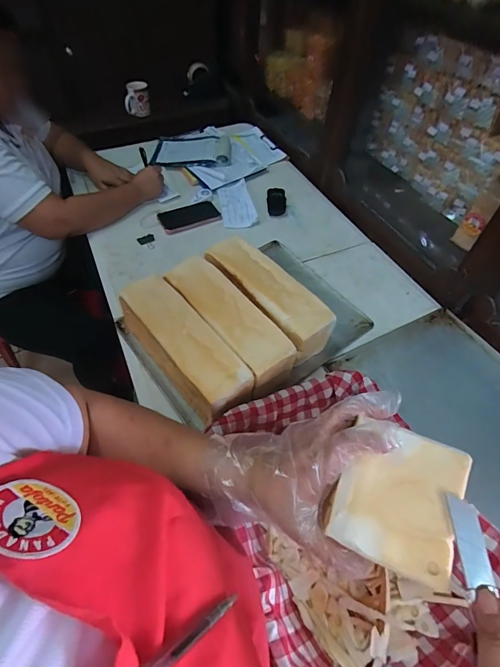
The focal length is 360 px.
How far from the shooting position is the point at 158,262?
2.772 feet

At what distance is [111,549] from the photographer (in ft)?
0.682

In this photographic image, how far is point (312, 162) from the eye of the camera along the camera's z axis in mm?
1100

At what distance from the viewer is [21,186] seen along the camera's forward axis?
72.1cm

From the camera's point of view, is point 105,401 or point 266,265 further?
point 266,265

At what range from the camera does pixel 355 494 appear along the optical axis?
30.9cm

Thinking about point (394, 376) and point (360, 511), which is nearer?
point (360, 511)

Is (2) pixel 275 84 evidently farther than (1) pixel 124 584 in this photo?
Yes

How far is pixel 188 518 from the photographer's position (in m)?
0.265

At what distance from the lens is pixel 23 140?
2.554ft

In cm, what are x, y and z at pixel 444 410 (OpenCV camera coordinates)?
(37.0, 14.4, 70.7)

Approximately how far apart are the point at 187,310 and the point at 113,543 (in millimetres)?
445

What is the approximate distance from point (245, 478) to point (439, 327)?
61.7 cm

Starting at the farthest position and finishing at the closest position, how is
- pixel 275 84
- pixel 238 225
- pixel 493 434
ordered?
pixel 275 84 > pixel 238 225 > pixel 493 434

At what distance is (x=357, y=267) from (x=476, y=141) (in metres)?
0.333

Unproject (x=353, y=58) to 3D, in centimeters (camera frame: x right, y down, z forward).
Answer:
(24.9, -66.8, 85.8)

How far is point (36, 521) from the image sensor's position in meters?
0.187

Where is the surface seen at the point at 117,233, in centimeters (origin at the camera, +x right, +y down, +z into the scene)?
(-33.7, -25.4, 87.7)

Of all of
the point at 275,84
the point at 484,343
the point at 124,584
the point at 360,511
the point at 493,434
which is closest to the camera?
the point at 124,584

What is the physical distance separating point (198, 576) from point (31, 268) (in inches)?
35.71

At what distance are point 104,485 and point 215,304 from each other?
1.436 feet

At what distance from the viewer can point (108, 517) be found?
0.218 m

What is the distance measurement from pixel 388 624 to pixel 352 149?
41.03 inches
